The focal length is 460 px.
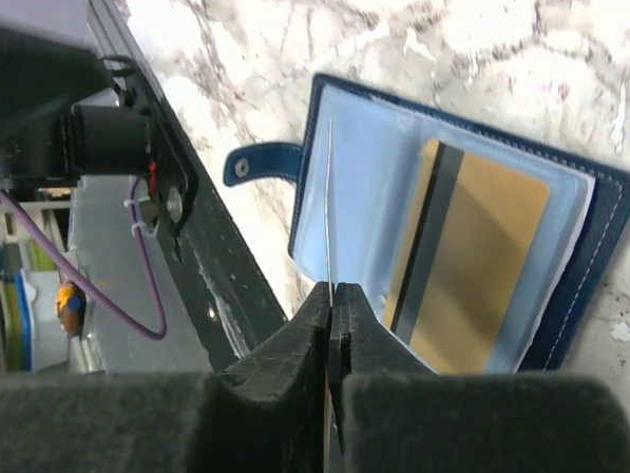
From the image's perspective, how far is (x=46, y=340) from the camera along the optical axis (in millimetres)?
2065

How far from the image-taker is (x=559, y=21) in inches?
5.30

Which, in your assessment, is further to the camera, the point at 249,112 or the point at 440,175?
the point at 249,112

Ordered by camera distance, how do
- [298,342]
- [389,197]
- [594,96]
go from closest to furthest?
[298,342] < [594,96] < [389,197]

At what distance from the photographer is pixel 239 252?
1.094 ft

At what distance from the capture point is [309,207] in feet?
0.781

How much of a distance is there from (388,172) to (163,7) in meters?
0.321

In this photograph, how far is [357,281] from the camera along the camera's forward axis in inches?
8.39

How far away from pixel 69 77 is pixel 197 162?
239mm

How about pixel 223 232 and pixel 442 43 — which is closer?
pixel 442 43

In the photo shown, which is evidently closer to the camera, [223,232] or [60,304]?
[223,232]

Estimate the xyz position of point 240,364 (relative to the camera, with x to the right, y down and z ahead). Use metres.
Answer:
(-0.013, 0.023, 0.084)

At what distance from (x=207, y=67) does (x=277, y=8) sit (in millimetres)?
101

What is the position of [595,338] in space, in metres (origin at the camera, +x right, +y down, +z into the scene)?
(0.088, 0.032, 0.135)

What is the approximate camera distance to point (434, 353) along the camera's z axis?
0.588 feet

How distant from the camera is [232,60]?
0.313m

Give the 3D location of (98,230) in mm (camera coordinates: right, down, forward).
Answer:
(-307, -8, 683)

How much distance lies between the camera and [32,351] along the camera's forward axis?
202.3 centimetres

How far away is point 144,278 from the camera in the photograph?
518 millimetres

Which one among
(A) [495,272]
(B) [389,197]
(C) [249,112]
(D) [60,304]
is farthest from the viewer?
(D) [60,304]

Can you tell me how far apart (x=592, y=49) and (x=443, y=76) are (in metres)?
0.056

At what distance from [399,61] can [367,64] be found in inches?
0.78

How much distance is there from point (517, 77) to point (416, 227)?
66 millimetres
